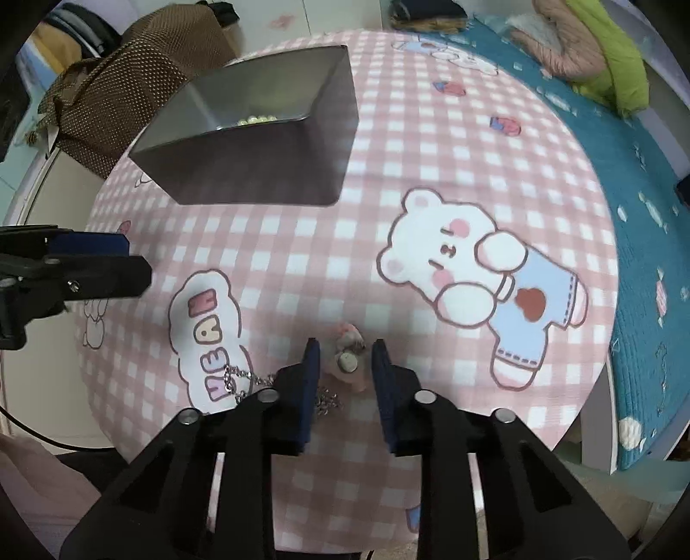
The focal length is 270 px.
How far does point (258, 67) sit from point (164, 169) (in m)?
0.102

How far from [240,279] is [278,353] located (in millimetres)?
51

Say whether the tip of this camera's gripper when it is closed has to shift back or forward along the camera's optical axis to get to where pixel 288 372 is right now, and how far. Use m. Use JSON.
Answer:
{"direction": "back", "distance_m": 0.035}

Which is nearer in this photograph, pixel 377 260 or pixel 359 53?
pixel 377 260

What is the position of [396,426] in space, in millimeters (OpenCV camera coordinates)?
(15, 42, 68)

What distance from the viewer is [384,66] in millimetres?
212

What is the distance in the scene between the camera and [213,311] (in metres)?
0.148

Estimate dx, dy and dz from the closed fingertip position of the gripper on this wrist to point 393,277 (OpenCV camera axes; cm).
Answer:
(2.5, -3.8, 0.9)

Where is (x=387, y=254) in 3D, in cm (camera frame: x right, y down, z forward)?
(2.4, -1.4, 14.3)

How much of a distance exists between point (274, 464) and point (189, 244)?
15.5cm

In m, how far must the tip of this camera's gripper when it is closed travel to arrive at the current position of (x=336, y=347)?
0.006

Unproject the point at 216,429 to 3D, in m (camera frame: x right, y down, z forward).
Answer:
(-0.039, 0.046, 0.065)

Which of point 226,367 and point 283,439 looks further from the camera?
point 226,367

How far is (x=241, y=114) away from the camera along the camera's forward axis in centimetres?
19.2

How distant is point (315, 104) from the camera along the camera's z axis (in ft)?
0.322

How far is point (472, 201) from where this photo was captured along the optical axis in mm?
146

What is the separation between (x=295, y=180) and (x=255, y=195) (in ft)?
0.119

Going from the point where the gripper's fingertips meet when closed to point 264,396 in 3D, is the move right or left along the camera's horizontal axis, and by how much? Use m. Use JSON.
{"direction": "left", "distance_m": 0.027}

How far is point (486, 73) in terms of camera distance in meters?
0.193

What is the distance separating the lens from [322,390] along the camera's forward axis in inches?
4.92

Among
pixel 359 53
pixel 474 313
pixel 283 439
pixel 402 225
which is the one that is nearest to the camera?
pixel 283 439

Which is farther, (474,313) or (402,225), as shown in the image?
(402,225)

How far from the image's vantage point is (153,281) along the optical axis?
0.164m

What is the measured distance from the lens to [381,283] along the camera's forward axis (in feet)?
0.454

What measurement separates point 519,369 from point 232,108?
0.286 meters

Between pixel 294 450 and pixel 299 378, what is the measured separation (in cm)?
3.0

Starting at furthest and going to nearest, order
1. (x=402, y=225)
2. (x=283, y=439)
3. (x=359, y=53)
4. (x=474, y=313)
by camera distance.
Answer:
1. (x=359, y=53)
2. (x=402, y=225)
3. (x=474, y=313)
4. (x=283, y=439)
